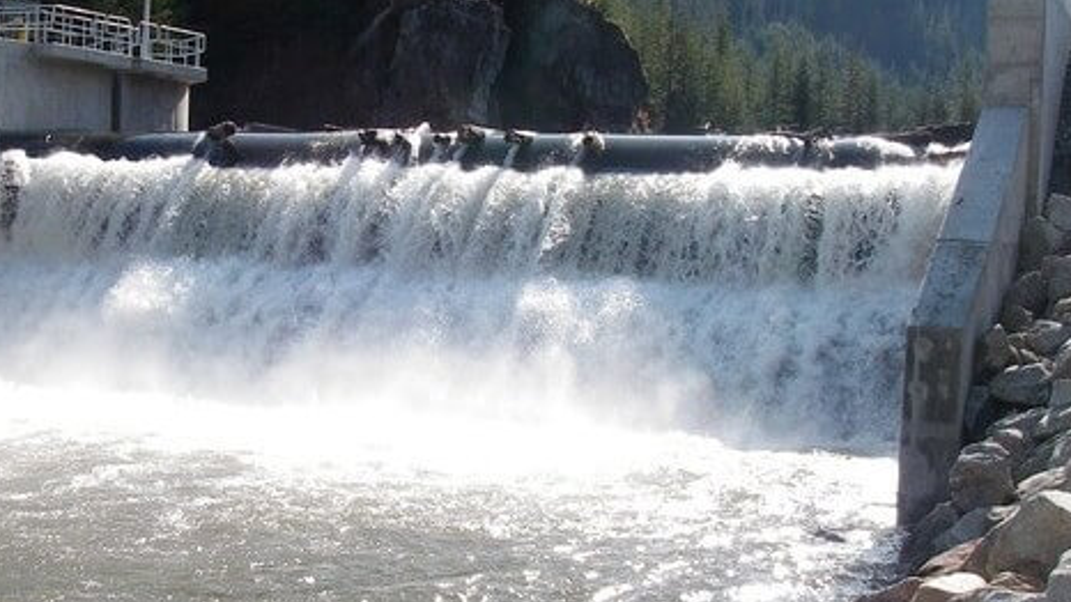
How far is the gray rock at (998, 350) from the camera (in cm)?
1130.5
